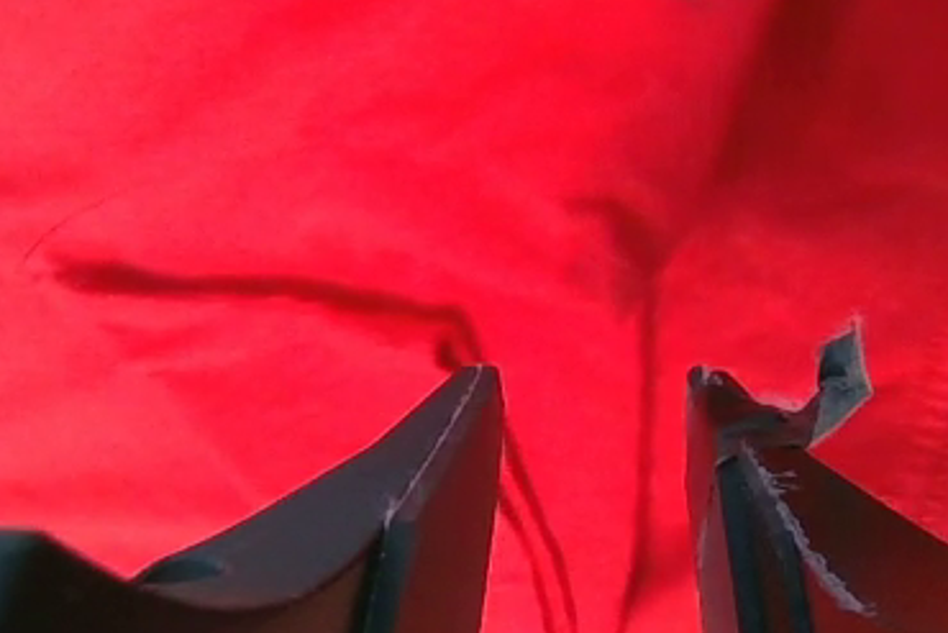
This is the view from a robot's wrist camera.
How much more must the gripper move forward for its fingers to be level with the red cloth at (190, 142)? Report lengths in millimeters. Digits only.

90

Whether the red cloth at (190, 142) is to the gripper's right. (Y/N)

N

